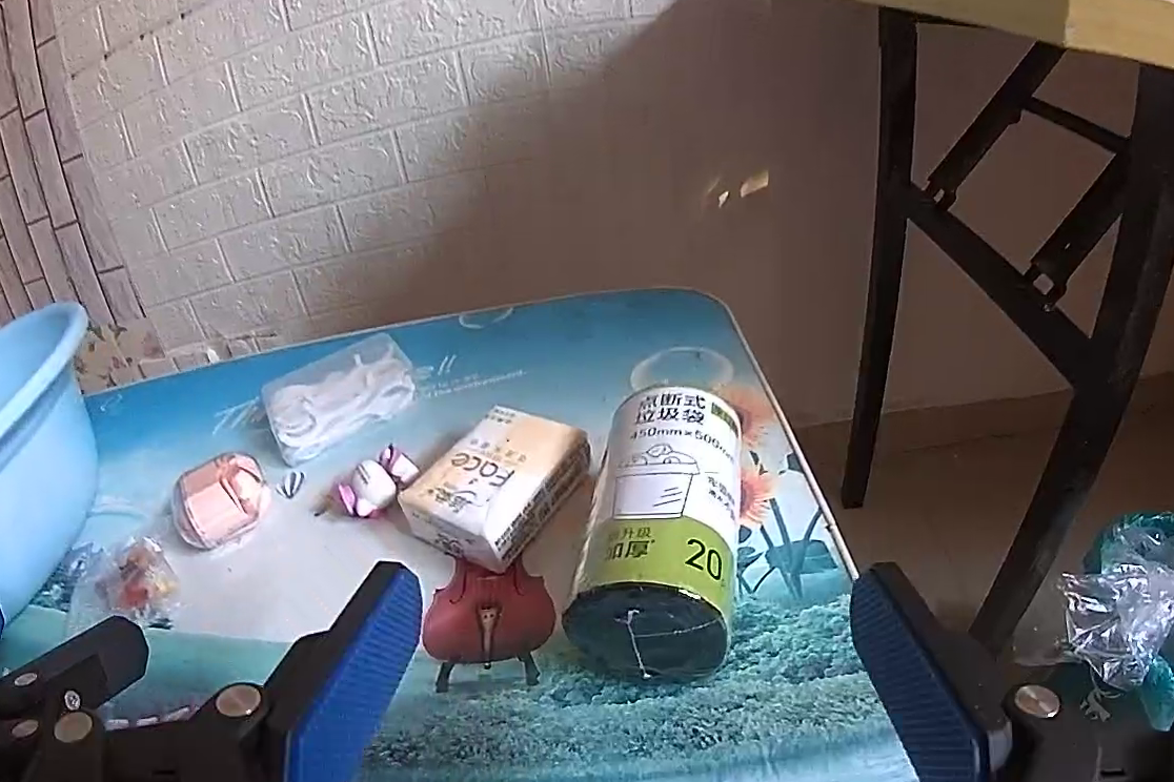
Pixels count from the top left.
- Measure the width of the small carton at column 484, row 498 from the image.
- approximately 6.6 cm
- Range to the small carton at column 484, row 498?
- approximately 22.3 cm
